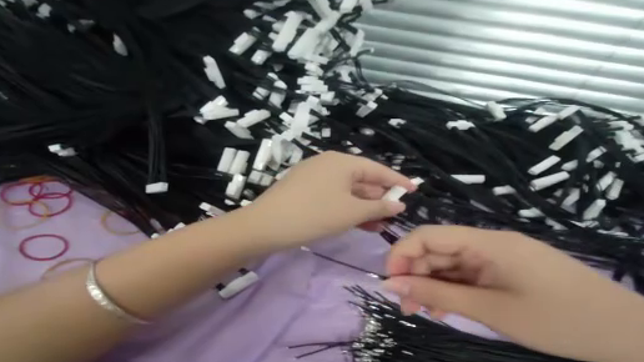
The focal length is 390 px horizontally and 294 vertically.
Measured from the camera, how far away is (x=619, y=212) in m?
0.439

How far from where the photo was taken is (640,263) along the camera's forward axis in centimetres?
37.6

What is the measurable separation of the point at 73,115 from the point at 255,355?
0.995 feet

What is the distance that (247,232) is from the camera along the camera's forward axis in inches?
8.03

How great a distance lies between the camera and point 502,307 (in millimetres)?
176

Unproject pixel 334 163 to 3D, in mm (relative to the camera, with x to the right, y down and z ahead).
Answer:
(6, -12, 249)

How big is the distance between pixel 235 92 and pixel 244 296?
0.228 meters

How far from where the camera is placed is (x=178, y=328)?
9.29 inches

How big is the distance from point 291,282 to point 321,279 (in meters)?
0.025

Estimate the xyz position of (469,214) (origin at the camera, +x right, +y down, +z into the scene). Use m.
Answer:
(0.141, 0.045, 0.398)

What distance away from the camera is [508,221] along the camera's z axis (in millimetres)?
394

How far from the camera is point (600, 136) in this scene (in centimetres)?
47.0

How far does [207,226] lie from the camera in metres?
0.202

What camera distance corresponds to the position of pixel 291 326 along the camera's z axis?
0.834 feet

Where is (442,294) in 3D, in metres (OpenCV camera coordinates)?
(0.059, 0.075, 0.190)

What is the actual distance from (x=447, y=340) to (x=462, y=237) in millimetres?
125
